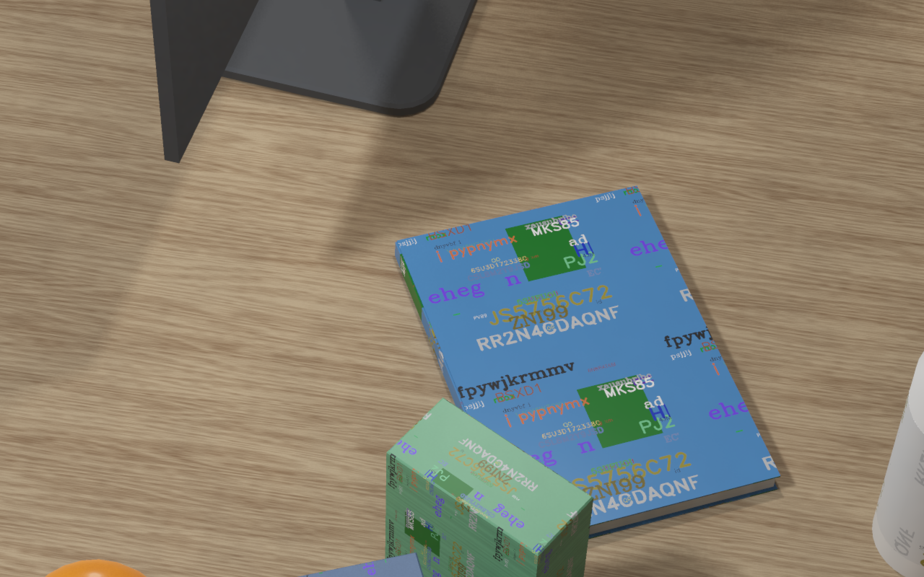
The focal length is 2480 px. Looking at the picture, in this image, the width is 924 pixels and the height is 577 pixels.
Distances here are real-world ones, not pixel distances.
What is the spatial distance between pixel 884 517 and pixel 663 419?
0.429 feet

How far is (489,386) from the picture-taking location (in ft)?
4.387

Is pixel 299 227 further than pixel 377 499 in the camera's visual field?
Yes

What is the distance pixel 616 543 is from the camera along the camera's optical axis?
1.291 m

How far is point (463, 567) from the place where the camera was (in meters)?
1.129

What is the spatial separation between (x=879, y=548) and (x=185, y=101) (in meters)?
0.426

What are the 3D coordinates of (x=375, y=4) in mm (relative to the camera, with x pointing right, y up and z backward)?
(-53, 174, -1524)

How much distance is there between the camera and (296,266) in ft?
4.604

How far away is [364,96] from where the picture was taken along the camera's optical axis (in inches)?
58.08

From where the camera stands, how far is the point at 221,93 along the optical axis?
1.487 m

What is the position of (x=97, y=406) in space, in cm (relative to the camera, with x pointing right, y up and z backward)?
(-19.6, -6.4, -133.7)

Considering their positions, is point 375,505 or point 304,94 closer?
point 375,505

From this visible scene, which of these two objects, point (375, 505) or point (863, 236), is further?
point (863, 236)

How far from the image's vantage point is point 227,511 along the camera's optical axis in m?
1.297

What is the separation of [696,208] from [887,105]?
0.148 meters

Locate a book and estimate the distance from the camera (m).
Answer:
(589,356), 1.352 m

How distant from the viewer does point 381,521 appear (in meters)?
1.296

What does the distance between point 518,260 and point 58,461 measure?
0.279 meters
